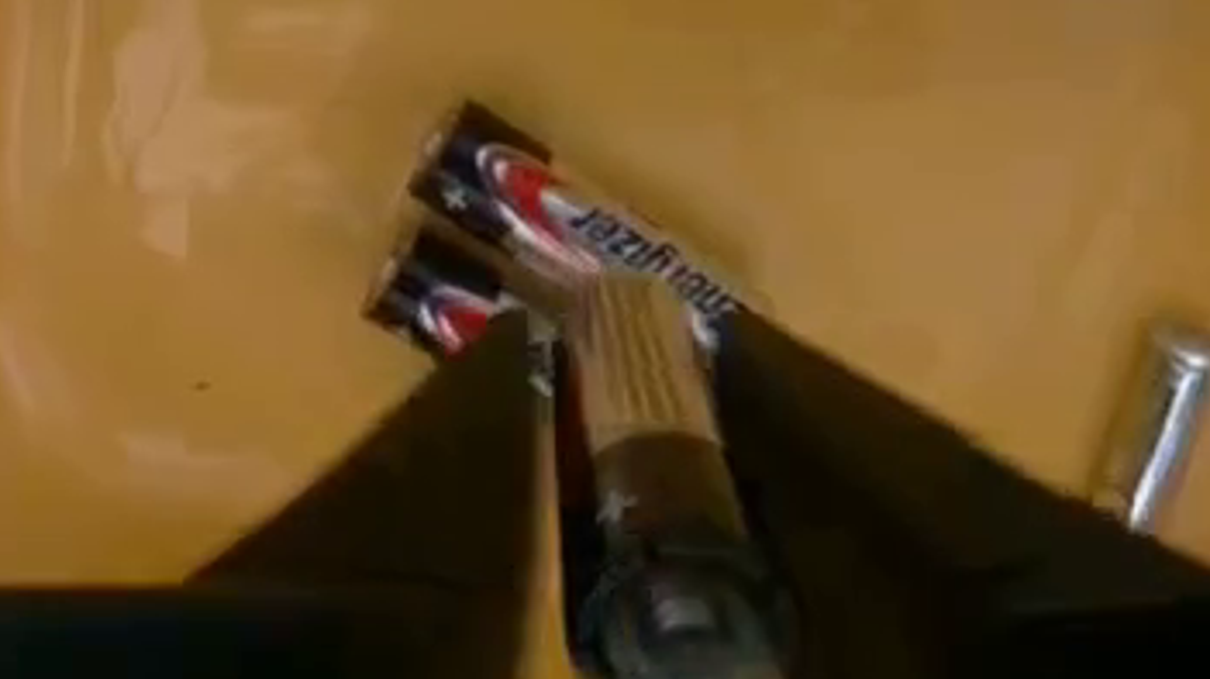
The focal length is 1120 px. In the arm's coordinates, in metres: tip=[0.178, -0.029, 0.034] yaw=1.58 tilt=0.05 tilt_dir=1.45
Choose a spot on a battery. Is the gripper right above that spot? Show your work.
Battery: pixel (625, 446)
Spot straight below the gripper: (627, 371)
Error right in the image: about -0.004 m
Error up in the image: about 0.009 m, after correcting for the viewing angle (in raw pixels, the point is below the landing spot)
Image right, in the arm's axes = (cos(yaw), sin(yaw)) = (cos(1.58), sin(1.58)) = (-0.009, 1.000)
Image up, in the arm's axes = (-sin(yaw), cos(yaw)) = (-1.000, -0.009)
Move = error right * image right + error up * image up = -0.004 * (-0.009, 1.000) + 0.009 * (-1.000, -0.009) = (-0.009, -0.004) m
Target = tip + move = (0.178, -0.029) + (-0.009, -0.004) = (0.169, -0.033) m
Length of the move = sqrt((-0.009)^2 + (-0.004)^2) = 0.010 m
Lined up (within 0.02 m)? 0.010 < 0.02, so yes
